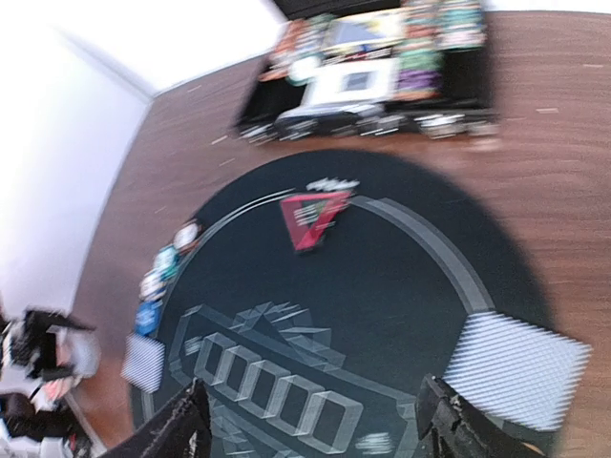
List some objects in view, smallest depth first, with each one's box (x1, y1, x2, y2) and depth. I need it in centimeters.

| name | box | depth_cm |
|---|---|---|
| white card | [444, 312, 591, 431] | 17.6 |
| black tray | [234, 0, 497, 142] | 23.0 |
| black round mat | [133, 150, 551, 457] | 25.1 |
| white card | [302, 58, 398, 106] | 29.8 |
| red triangle | [281, 191, 351, 251] | 29.8 |
| white card | [121, 334, 164, 393] | 36.1 |

